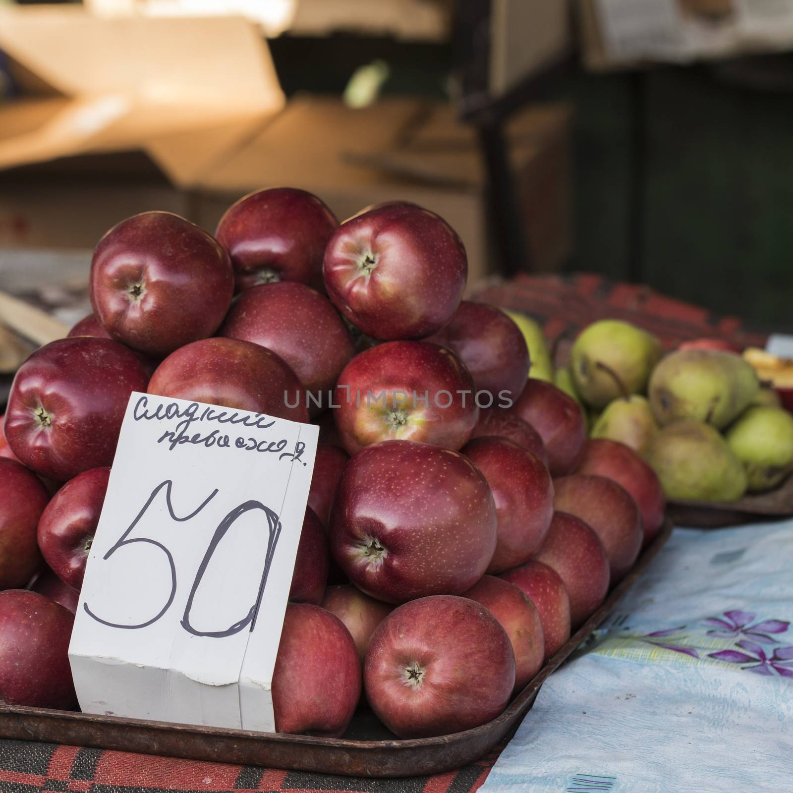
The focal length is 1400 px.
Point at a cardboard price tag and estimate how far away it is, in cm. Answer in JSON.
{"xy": [193, 564], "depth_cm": 66.3}
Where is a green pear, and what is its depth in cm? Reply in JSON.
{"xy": [702, 387], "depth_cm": 104.5}
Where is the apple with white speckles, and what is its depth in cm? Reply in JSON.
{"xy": [412, 522], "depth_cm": 67.6}
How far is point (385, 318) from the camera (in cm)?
75.0
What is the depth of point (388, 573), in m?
0.686
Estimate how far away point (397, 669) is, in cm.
66.3
